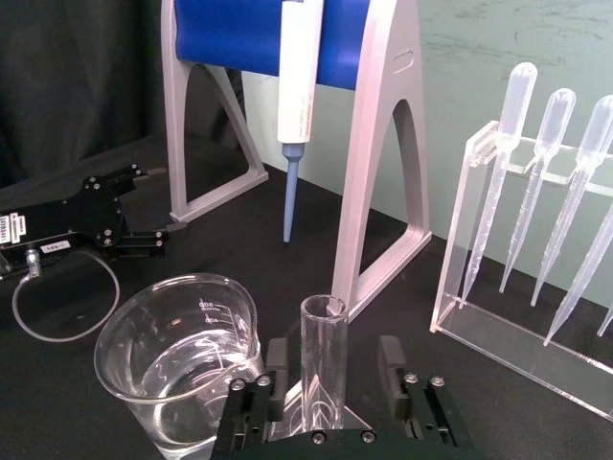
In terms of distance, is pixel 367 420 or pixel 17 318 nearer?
pixel 367 420

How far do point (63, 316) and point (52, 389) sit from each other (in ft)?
0.306

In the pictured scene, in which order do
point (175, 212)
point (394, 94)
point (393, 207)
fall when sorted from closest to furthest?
point (394, 94)
point (175, 212)
point (393, 207)

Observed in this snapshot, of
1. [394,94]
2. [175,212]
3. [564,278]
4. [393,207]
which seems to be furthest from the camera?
[393,207]

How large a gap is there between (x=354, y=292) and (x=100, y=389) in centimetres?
24.6

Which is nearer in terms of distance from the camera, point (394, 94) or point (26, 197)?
point (394, 94)

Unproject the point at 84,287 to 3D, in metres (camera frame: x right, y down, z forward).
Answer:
(-0.260, 0.066, 0.441)

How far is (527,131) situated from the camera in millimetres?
614

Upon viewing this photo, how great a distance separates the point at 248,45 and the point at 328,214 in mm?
247

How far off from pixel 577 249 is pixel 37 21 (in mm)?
996

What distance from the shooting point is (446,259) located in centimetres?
29.2

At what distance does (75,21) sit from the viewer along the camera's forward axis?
0.651 metres

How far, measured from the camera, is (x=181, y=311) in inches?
10.76

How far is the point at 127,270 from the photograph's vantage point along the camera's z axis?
0.461 metres

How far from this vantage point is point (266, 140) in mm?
1100

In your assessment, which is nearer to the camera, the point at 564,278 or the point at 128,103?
the point at 564,278

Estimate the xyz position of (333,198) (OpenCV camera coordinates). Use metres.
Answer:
(0.041, -0.047, 0.555)

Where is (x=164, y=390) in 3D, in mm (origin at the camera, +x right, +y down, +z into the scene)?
(-104, 117, 274)

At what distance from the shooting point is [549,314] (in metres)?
0.347

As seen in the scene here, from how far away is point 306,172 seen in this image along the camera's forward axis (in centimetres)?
110.3

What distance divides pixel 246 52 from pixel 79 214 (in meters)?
0.217

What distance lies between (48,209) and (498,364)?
41.8 cm

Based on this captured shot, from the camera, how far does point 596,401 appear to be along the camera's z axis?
282 millimetres
